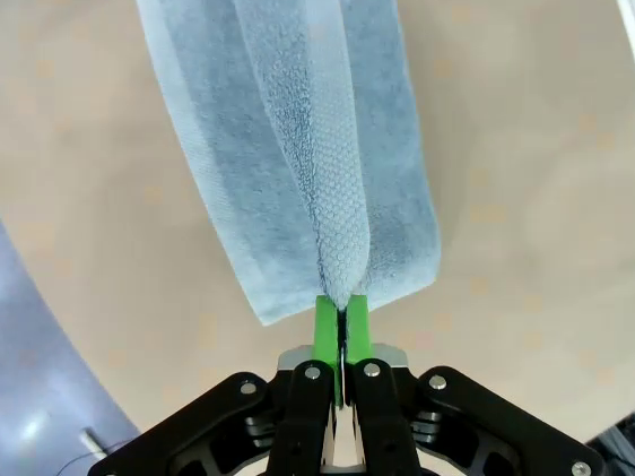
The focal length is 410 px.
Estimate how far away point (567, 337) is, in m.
0.368
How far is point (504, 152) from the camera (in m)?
0.308
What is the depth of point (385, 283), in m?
0.326
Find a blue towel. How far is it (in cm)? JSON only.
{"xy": [357, 226], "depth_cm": 14.5}
